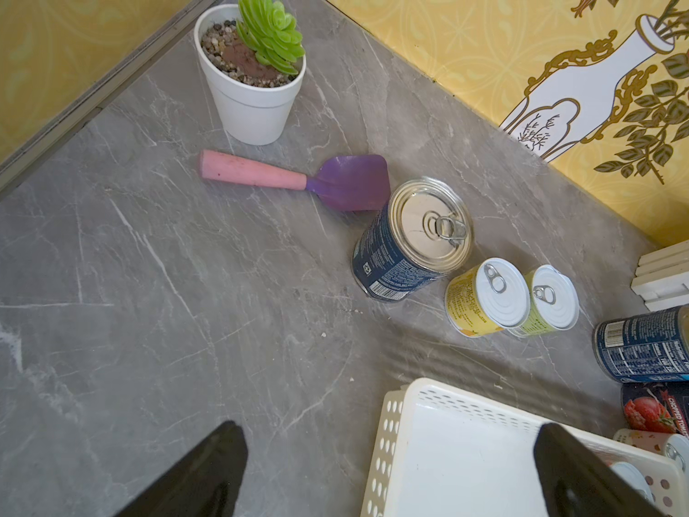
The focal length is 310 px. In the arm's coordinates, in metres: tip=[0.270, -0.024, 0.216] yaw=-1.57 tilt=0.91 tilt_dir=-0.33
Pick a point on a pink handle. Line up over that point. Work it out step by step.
Pink handle: pixel (229, 168)
Where the gripper would land: (294, 410)
Gap right in the picture: about -0.087 m
Gap up in the picture: about 0.200 m
Picture right, in the arm's axes = (cos(yaw), sin(yaw)) = (cos(-1.57), sin(-1.57)) = (0.001, -1.000)
Picture up, in the arm's axes = (-sin(yaw), cos(yaw)) = (1.000, 0.001)
Move = gap right * picture right + gap up * picture up = -0.087 * (0.001, -1.000) + 0.200 * (1.000, 0.001) = (0.200, 0.087) m
Goal = tip + move = (0.270, -0.024) + (0.200, 0.087) = (0.470, 0.063) m
Length of the move = sqrt(0.200^2 + 0.087^2) = 0.218 m
Lined up to begin with (within 0.02 m)? 0.218 >= 0.02, so no
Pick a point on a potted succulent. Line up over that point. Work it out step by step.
Potted succulent: pixel (247, 37)
Where the gripper would land: (294, 410)
Gap right in the picture: about -0.081 m
Gap up in the picture: about 0.271 m
Picture right, in the arm's axes = (cos(yaw), sin(yaw)) = (cos(-1.57), sin(-1.57)) = (0.001, -1.000)
Picture up, in the arm's axes = (-sin(yaw), cos(yaw)) = (1.000, 0.001)
Move = gap right * picture right + gap up * picture up = -0.081 * (0.001, -1.000) + 0.271 * (1.000, 0.001) = (0.271, 0.081) m
Goal = tip + move = (0.270, -0.024) + (0.271, 0.081) = (0.541, 0.057) m
Length of the move = sqrt(0.271^2 + 0.081^2) = 0.283 m
Lined up to begin with (within 0.02 m)? 0.283 >= 0.02, so no
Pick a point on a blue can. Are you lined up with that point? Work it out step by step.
Blue can: pixel (664, 345)
Where the gripper would land: (294, 410)
Gap right in the picture: about 0.421 m
Gap up in the picture: about 0.064 m
Picture right, in the arm's axes = (cos(yaw), sin(yaw)) = (cos(-1.57), sin(-1.57)) = (0.001, -1.000)
Picture up, in the arm's axes = (-sin(yaw), cos(yaw)) = (1.000, 0.001)
Move = gap right * picture right + gap up * picture up = 0.421 * (0.001, -1.000) + 0.064 * (1.000, 0.001) = (0.064, -0.421) m
Goal = tip + move = (0.270, -0.024) + (0.064, -0.421) = (0.334, -0.445) m
Length of the move = sqrt(0.064^2 + (-0.421)^2) = 0.426 m
Lined up (within 0.02 m)? 0.426 >= 0.02, so no
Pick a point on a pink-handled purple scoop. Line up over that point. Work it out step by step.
Pink-handled purple scoop: pixel (351, 181)
Where the gripper would land: (294, 410)
Gap right in the picture: about 0.039 m
Gap up in the picture: about 0.233 m
Picture right, in the arm's axes = (cos(yaw), sin(yaw)) = (cos(-1.57), sin(-1.57)) = (0.001, -1.000)
Picture up, in the arm's axes = (-sin(yaw), cos(yaw)) = (1.000, 0.001)
Move = gap right * picture right + gap up * picture up = 0.039 * (0.001, -1.000) + 0.233 * (1.000, 0.001) = (0.233, -0.039) m
Goal = tip + move = (0.270, -0.024) + (0.233, -0.039) = (0.503, -0.063) m
Length of the move = sqrt(0.233^2 + (-0.039)^2) = 0.236 m
Lined up to begin with (within 0.02 m)? 0.236 >= 0.02, so no
